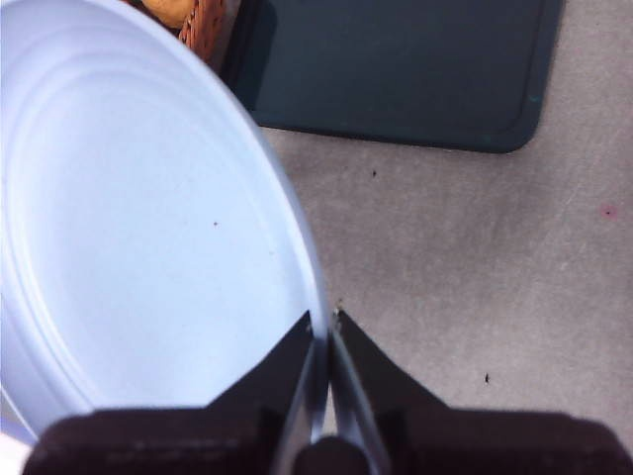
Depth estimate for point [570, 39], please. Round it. roughly 32 centimetres
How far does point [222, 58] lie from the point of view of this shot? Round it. roughly 41 centimetres
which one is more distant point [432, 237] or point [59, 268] point [432, 237]
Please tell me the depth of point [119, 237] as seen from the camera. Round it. roughly 18 centimetres
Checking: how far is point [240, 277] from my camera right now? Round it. roughly 16 centimetres
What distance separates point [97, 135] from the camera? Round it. roughly 17 centimetres
